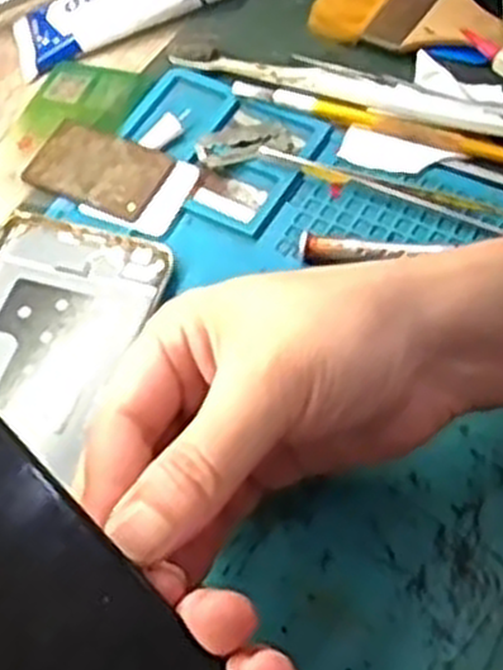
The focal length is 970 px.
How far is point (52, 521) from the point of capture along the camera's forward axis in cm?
25.6

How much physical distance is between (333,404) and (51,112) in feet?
0.819

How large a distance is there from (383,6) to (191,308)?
23.4 cm

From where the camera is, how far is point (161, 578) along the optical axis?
25.8 centimetres

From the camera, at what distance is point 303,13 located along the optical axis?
0.475 meters

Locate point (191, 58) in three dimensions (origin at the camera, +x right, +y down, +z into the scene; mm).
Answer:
(-29, -132, 456)

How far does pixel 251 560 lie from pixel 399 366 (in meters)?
0.098

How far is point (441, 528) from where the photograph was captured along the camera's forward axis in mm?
337

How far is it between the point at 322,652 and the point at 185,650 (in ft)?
0.278

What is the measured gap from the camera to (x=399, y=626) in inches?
12.76

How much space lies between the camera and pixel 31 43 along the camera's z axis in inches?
19.16

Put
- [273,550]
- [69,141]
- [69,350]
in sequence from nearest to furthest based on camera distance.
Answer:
1. [273,550]
2. [69,350]
3. [69,141]

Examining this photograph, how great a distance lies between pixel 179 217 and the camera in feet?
1.368

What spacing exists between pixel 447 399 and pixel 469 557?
0.205ft

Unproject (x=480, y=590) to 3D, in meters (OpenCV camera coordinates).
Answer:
(0.076, 0.084, 0.325)

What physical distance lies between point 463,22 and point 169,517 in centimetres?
29.3

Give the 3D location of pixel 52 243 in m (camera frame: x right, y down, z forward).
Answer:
(-0.082, -0.039, 0.412)

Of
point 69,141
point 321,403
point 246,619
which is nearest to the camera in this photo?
point 246,619

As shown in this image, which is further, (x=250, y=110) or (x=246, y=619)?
(x=250, y=110)

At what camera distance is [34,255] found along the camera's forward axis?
0.410 m

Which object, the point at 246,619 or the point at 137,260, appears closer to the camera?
the point at 246,619

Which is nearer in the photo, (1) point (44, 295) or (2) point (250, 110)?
(1) point (44, 295)

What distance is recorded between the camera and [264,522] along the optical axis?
1.139ft
